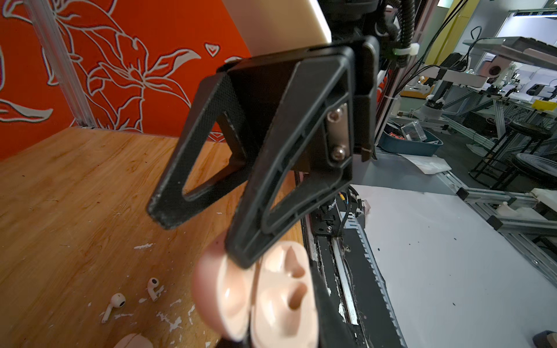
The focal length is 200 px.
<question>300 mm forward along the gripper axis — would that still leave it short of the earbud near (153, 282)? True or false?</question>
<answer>false</answer>
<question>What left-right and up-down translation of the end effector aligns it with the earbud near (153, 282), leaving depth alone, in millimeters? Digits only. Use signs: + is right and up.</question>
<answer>-198, -195</answer>
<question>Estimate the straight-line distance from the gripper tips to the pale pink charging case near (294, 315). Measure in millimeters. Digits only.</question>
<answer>35</answer>
